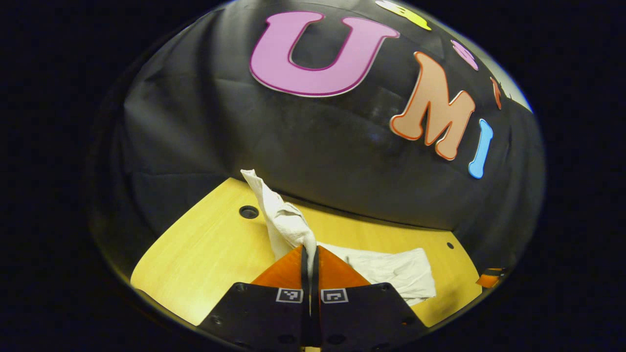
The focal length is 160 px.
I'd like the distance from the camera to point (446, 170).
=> 0.346 m
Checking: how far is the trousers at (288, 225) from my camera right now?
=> 0.149 m
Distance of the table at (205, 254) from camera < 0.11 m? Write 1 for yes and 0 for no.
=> 0
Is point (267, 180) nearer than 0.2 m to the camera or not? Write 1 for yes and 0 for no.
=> 0
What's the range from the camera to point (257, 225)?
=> 0.351 m
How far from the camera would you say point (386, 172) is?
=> 0.380 m
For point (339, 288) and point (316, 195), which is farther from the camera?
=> point (316, 195)
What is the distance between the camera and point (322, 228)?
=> 0.415 m
